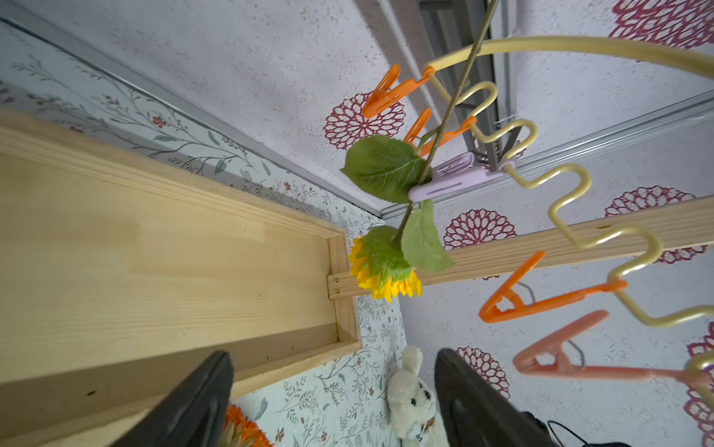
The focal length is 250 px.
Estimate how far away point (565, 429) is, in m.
0.60
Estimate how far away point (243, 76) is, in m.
0.38
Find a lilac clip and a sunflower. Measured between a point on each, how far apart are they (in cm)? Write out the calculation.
Lilac clip: pixel (457, 174), depth: about 19.9 cm
Sunflower: pixel (383, 272), depth: about 25.3 cm
Difference in the image plane: about 9.8 cm
Depth difference = 25.3 - 19.9 = 5.4 cm
Distance = sqrt(difference in the image plane^2 + depth difference^2) = sqrt(9.8^2 + 5.4^2) = 11.2 cm
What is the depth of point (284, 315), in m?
0.42
